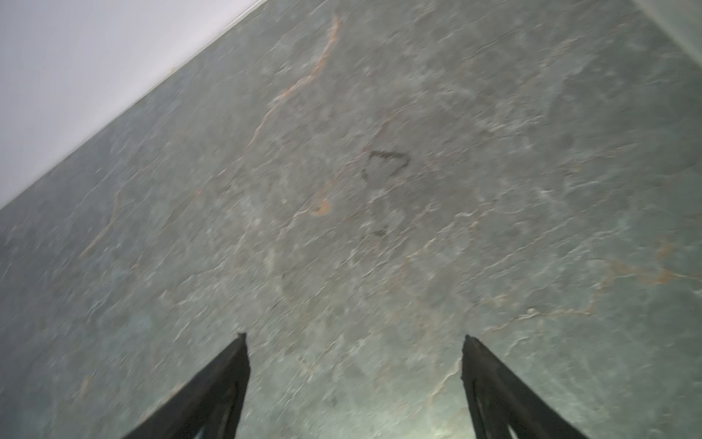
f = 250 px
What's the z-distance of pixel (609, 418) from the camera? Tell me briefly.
15.8 cm.

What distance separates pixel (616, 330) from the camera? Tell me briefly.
Maybe 16.5 cm.

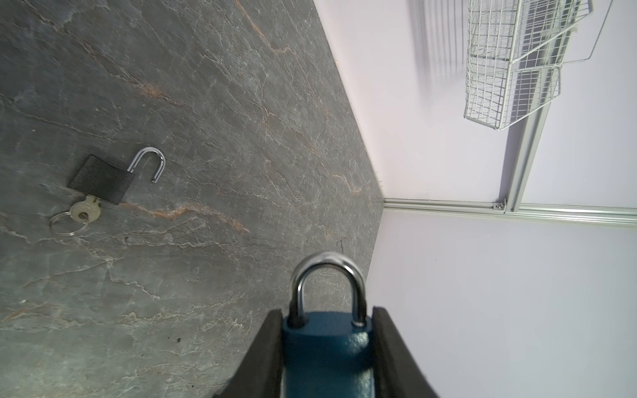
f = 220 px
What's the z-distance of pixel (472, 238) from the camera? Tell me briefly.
71.8 cm.

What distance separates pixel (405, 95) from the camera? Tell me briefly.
Maybe 55.7 cm.

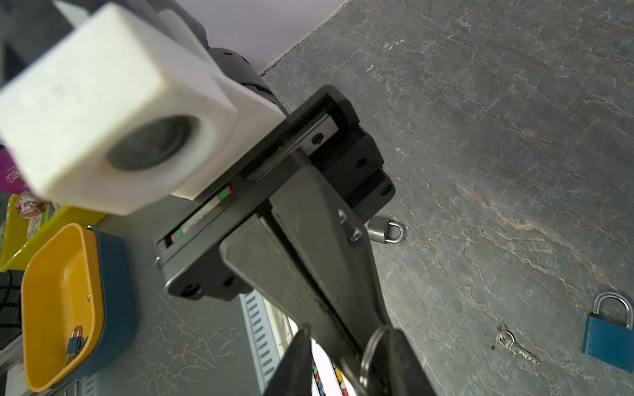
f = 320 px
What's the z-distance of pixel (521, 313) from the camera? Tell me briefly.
33.9 cm.

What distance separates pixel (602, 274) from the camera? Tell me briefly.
Maybe 31.0 cm.

